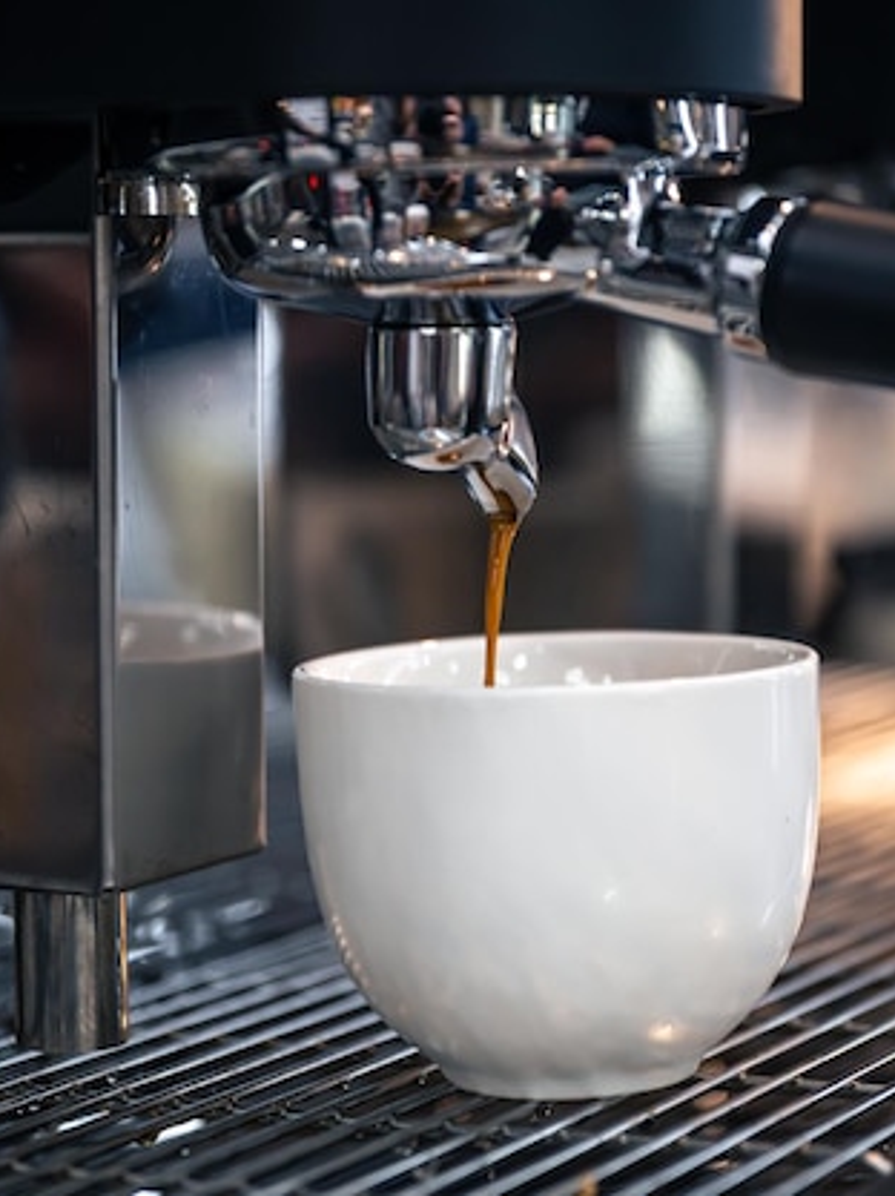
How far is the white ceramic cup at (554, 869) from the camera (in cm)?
76.6
